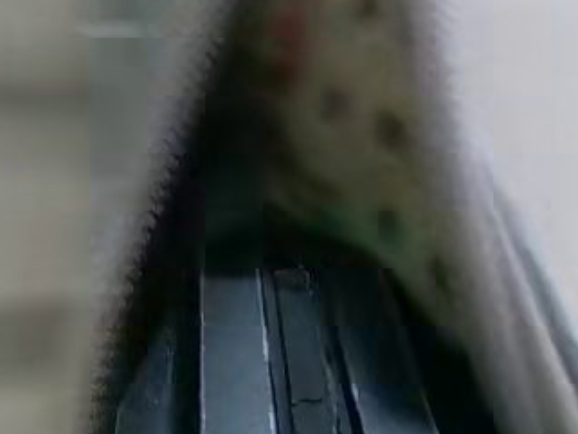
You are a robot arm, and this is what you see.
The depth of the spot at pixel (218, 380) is 62 mm.
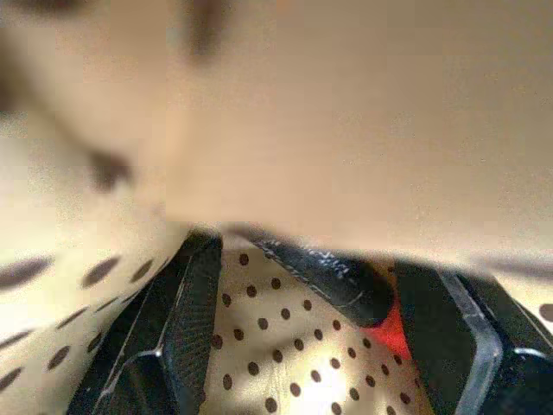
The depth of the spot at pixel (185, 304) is 66 mm.
